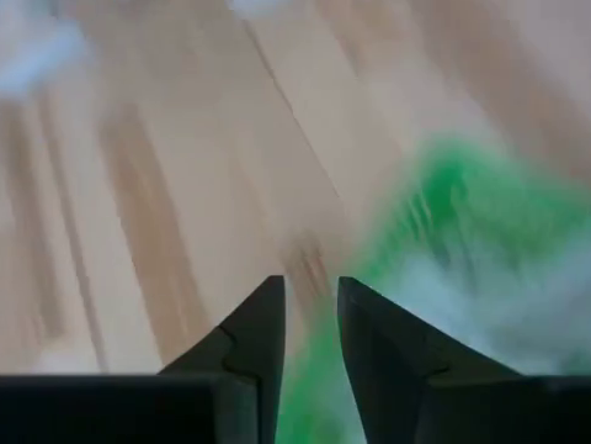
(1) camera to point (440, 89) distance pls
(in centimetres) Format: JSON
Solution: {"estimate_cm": 22.2}
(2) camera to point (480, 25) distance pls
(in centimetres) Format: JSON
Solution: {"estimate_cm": 22.5}
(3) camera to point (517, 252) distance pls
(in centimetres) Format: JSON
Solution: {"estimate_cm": 19.3}
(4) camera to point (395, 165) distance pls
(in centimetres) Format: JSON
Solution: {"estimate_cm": 21.8}
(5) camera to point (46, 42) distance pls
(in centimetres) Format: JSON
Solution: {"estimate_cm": 32.0}
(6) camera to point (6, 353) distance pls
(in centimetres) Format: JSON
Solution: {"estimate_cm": 25.6}
